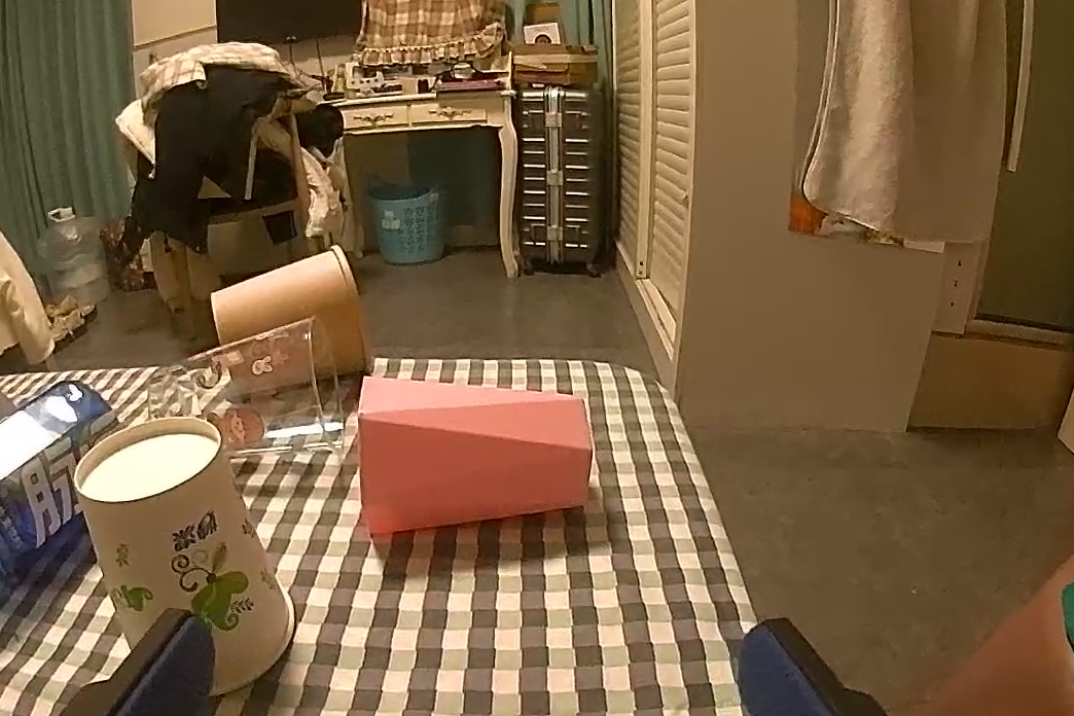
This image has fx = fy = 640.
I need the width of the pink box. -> 2.3 inches
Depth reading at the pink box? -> 10.1 inches
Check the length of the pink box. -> 3.8 inches
